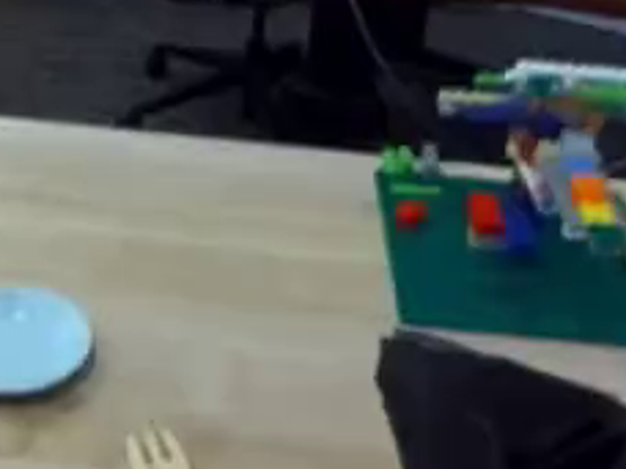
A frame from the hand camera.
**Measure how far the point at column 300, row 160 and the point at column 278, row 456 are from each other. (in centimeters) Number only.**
27.6

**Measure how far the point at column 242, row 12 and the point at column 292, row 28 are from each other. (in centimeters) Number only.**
33.9

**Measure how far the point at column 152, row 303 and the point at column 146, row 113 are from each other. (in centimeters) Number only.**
199.5

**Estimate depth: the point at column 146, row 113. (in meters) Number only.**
2.474

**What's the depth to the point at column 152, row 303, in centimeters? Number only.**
53.5

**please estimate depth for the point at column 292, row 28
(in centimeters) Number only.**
295.5

